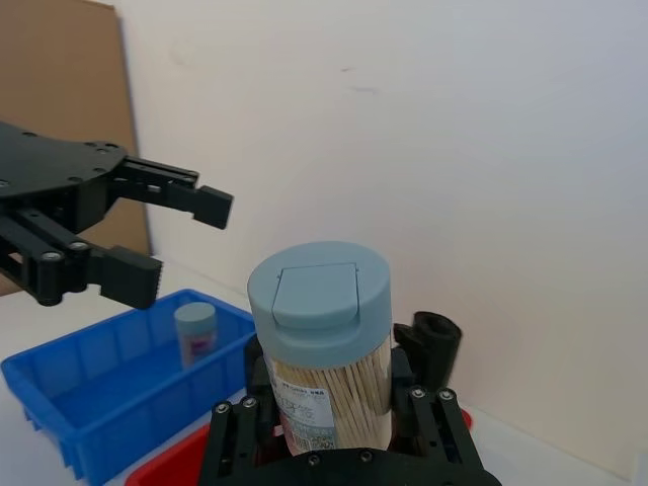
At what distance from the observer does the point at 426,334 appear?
12.25 inches

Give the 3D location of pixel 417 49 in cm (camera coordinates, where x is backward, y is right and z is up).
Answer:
(-40.4, 9.7, 19.8)

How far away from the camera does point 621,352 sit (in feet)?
1.15

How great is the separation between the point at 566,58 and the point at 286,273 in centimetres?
32.8

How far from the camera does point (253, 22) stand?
0.55 m

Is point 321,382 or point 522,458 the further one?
point 522,458

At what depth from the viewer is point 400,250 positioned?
478mm

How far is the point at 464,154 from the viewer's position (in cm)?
39.8

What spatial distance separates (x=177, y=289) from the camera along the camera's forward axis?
75.8 centimetres

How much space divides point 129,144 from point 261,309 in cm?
85.0

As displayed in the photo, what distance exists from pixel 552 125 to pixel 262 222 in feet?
1.39

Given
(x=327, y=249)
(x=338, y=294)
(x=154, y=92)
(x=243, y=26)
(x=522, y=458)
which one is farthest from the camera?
(x=154, y=92)

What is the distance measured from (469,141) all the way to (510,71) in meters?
0.07

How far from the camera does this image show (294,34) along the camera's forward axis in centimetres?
50.6

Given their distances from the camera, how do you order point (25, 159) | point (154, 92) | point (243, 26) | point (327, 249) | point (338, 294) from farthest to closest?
point (154, 92), point (243, 26), point (25, 159), point (327, 249), point (338, 294)

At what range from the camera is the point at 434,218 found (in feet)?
1.44

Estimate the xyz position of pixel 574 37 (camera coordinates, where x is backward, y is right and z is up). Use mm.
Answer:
(-316, 202, 165)

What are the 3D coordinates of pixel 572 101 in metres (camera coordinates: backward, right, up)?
(-0.327, 0.207, 0.118)

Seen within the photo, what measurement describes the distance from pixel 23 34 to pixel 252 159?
452 millimetres

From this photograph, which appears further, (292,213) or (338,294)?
(292,213)

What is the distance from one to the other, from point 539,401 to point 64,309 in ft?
2.37

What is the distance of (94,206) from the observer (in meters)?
0.18

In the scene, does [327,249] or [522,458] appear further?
[522,458]
